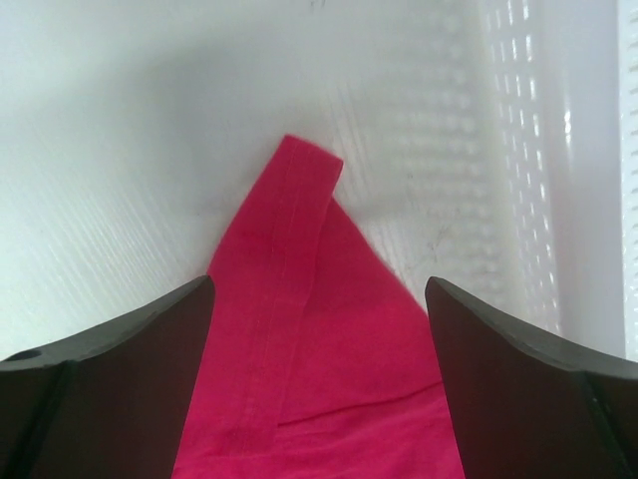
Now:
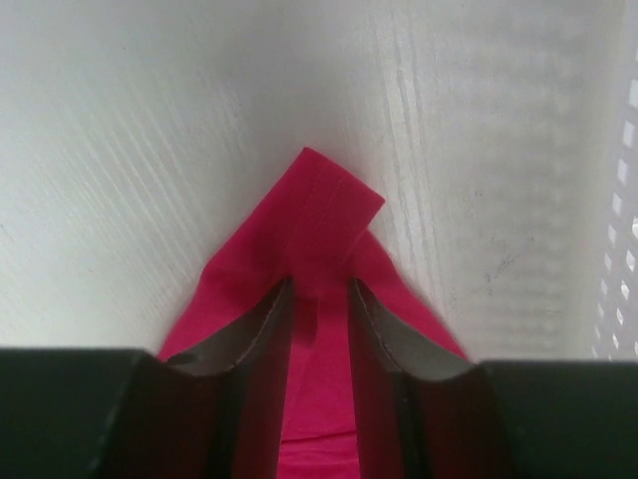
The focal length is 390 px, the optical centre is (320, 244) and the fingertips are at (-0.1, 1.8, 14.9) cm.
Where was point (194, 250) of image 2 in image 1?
[199, 242]
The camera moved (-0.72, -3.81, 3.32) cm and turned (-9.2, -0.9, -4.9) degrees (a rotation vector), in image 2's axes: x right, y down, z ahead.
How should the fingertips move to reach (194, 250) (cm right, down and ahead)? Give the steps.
In image 1: (199, 242)
Lens distortion: small
Corrected for the turn = (199, 242) rotated by (9.2, 0.9, 4.9) degrees = (207, 169)
Disparity in y = 169 - 250 = -81 px
Pixels from centre = 169 - 244 = -75 px
Depth = (focal length · move down - pixels from centre · move ahead) / disparity = (390 · (-3.81) - (-75) · 3.32) / (-81) = (-1485.9 - (-249)) / (-81) = -1236.9 / (-81) = 15.3 cm
Right of the camera = (x - centre x) · depth / focal length = (194 - 320) · 15.3 / 390 = -4.9 cm
Down from the camera = (y - centre y) · depth / focal length = (250 - 244) · 15.3 / 390 = 0.2 cm
From the fingertips = (right, down, depth) - fingertips = (-4.9, 0.2, 15.3) - (-0.1, 1.8, 14.9) = (-4.8, -1.6, 0.4) cm
Between the fingers? maybe
